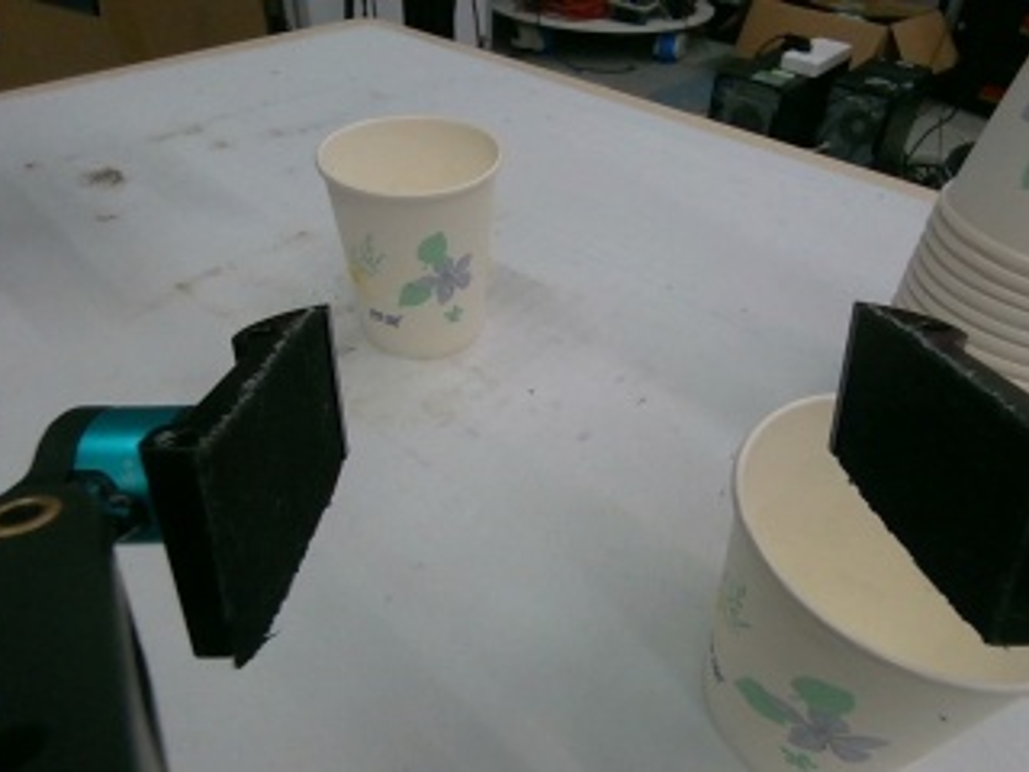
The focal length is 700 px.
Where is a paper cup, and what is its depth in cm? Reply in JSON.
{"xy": [406, 168], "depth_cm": 29.7}
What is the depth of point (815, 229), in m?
0.401
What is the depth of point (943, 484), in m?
0.081
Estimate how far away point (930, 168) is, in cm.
192.6
